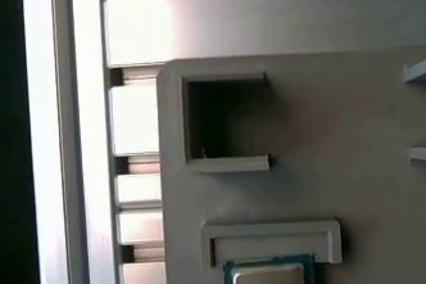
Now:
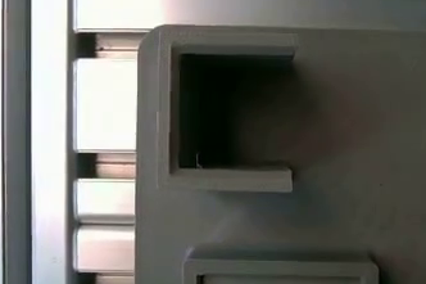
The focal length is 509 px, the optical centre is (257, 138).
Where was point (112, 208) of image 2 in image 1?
[143, 196]
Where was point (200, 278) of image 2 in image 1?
[212, 240]
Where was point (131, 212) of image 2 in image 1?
[158, 197]
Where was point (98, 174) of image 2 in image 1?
[131, 171]
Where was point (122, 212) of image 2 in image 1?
[151, 198]
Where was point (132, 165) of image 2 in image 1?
[156, 163]
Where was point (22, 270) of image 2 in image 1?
[79, 247]
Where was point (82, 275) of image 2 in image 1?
[125, 247]
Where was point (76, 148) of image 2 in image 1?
[115, 153]
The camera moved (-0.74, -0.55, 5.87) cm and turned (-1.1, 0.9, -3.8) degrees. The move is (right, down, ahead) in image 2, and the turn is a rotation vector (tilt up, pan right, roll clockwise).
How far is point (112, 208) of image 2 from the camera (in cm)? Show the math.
Match in image 1: (143, 196)
Lens distortion: small
Without the rotation = (143, 196) rotated by (1.1, -0.9, 3.8) degrees = (132, 178)
Shift in y = 178 - 208 = -30 px
Pixels from centre = 178 - 138 = 40 px
Depth = (focal length * move down - pixels from centre * move ahead) / shift = (509 * (-0.55) - 40 * 5.87) / (-30) = (-279.95 - 234.8) / (-30) = -514.75 / (-30) = 17.2 cm
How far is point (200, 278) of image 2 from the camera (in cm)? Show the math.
Match in image 1: (212, 240)
Lens distortion: small
Without the rotation = (212, 240) rotated by (1.1, -0.9, 3.8) degrees = (198, 227)
Shift in y = 227 - 278 = -51 px
Pixels from centre = 227 - 138 = 89 px
Depth = (focal length * move down - pixels from centre * move ahead) / shift = (509 * (-0.55) - 89 * 5.87) / (-51) = (-279.95 - 522.43) / (-51) = -802.38 / (-51) = 15.7 cm
